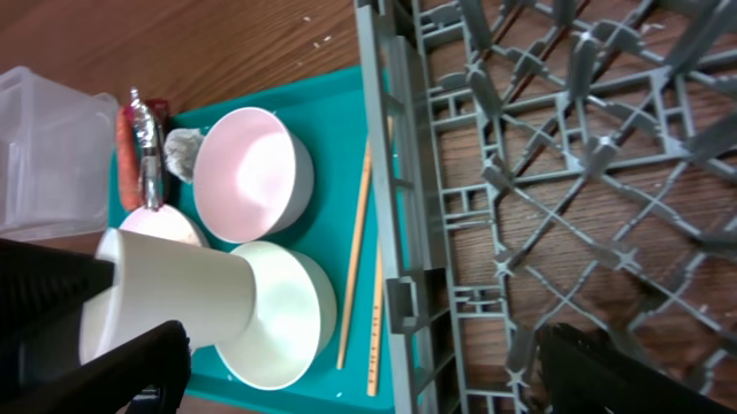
Q: Which way, up or down in the image, would the bowl at <255, 174> have to slide to end up at the teal tray at <316, 104>?
A: up
Q: gripper needs to line up with the teal tray at <316, 104> — move left or right?
A: left
Q: Name the horizontal side of the gripper, as seen in the picture, where the bowl at <255, 174> is.
A: left
